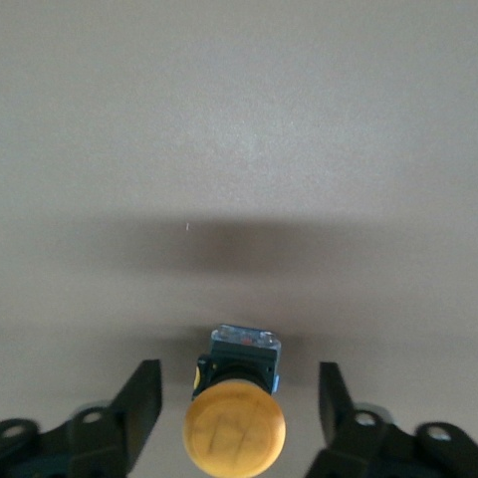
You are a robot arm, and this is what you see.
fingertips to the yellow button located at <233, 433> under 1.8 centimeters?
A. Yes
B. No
B

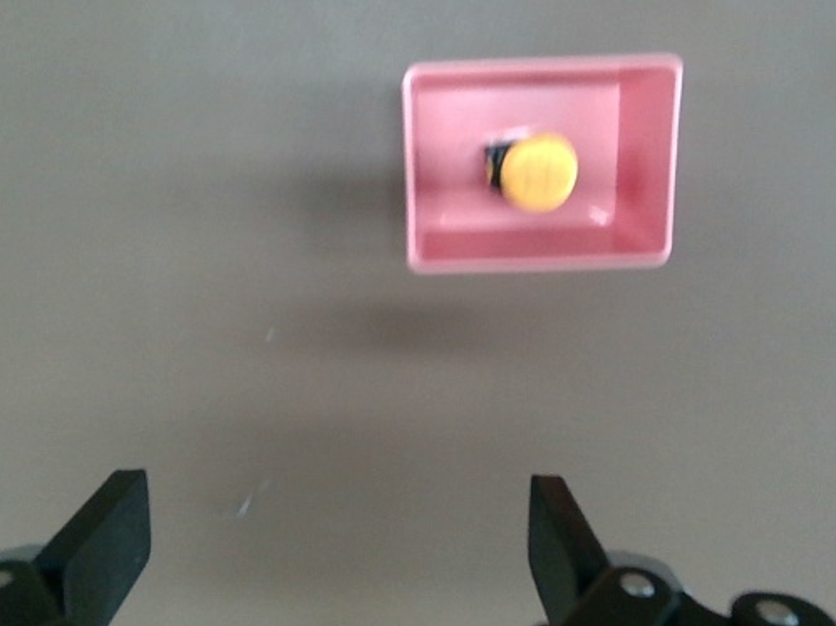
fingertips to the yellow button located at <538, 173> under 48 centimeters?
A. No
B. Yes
B

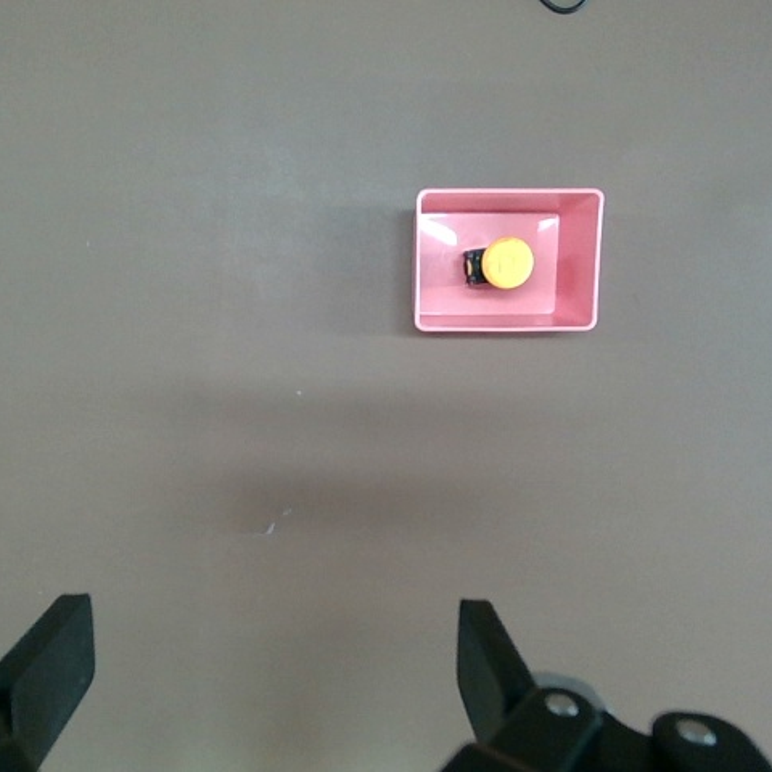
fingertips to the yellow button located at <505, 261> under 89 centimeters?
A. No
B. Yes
B

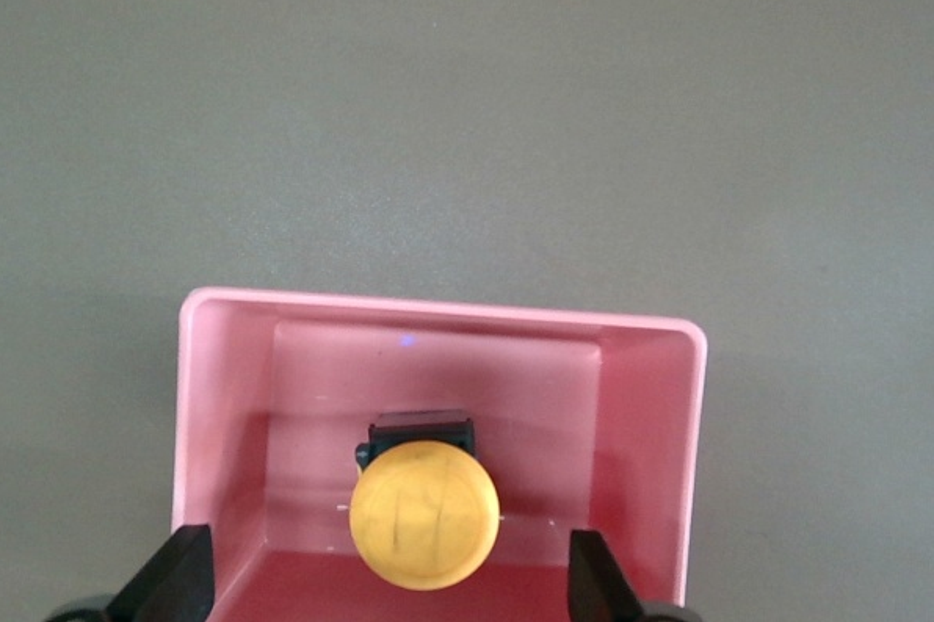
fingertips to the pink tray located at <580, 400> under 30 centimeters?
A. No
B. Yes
B

